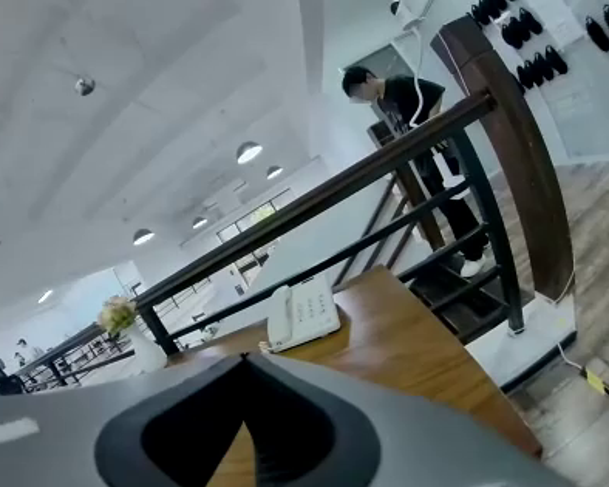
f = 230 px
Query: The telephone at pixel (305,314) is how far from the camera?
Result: 79.1 centimetres.
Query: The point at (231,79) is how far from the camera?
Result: 466.1 centimetres.
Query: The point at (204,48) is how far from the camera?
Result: 349.6 centimetres.
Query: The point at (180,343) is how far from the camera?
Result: 128.6 centimetres.
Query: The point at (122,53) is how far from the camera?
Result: 241.0 centimetres.
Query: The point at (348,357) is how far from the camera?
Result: 56.6 centimetres.
